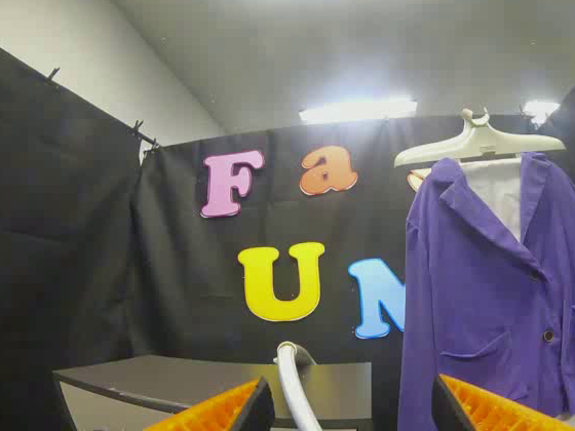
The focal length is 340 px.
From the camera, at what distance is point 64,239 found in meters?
0.95

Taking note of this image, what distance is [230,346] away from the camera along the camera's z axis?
1062 mm

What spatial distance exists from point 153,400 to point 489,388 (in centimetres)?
50.3

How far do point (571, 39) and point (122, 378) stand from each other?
3300 millimetres

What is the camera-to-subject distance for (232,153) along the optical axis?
142.1cm

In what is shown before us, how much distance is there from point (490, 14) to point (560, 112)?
1261mm

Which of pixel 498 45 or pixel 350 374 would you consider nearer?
pixel 350 374

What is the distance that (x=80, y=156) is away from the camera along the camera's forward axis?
106.7 cm

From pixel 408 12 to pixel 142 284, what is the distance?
92.13 inches

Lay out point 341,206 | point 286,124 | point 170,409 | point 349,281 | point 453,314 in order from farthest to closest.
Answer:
point 286,124, point 341,206, point 349,281, point 453,314, point 170,409

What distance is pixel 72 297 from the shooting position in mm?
933

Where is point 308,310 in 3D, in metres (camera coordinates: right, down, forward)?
(0.063, 0.363, 1.083)

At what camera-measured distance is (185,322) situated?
1110 mm

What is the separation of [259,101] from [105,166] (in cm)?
203.9

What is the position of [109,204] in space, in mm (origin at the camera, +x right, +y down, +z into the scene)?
(-715, -61, 1210)

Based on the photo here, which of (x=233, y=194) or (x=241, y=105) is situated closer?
(x=233, y=194)

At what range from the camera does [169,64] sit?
7.378 feet

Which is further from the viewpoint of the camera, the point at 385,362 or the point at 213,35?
the point at 213,35

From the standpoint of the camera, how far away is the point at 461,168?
0.57 metres

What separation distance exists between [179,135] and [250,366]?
2.18 m

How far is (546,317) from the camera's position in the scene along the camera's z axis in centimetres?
39.6

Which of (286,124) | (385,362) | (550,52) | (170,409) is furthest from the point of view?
(286,124)

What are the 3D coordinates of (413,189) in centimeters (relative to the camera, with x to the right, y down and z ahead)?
(45.5, -11.5, 116.7)
